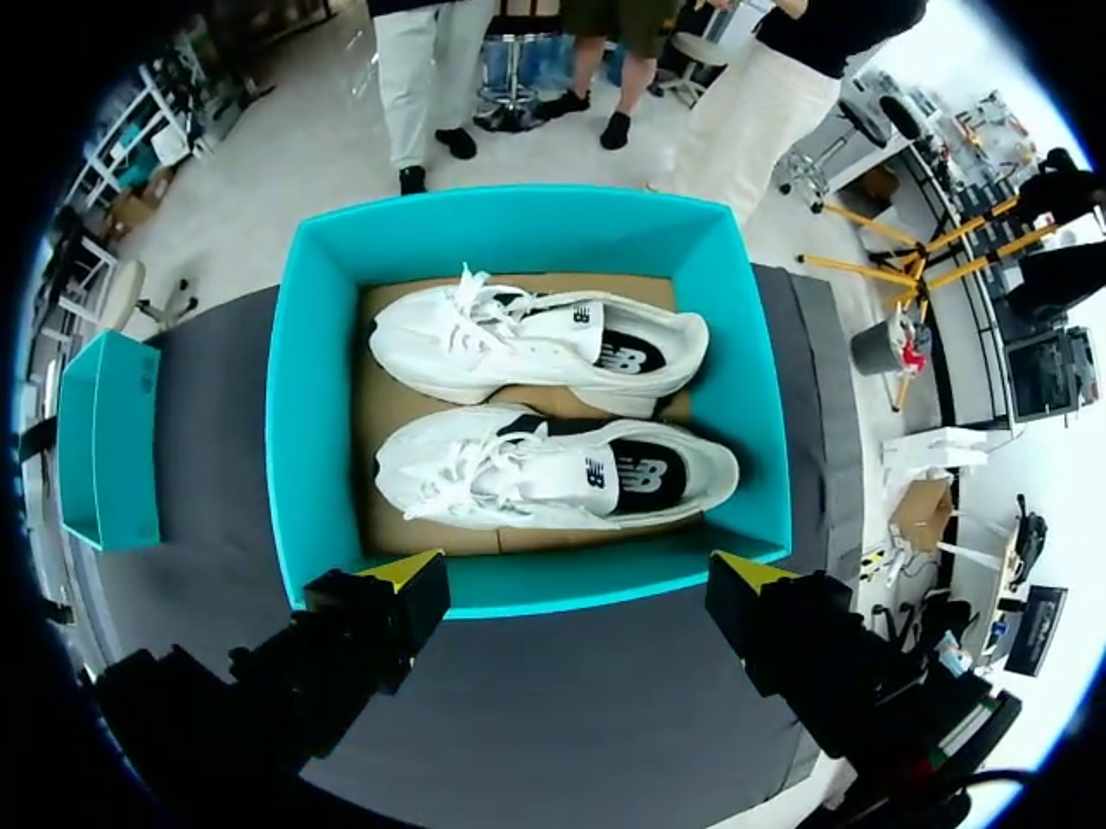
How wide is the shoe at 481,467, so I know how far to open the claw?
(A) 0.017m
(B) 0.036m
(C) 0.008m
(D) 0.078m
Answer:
D
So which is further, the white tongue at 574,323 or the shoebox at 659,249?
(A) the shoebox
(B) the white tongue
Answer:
A
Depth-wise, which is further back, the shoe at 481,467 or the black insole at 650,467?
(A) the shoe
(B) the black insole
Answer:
B
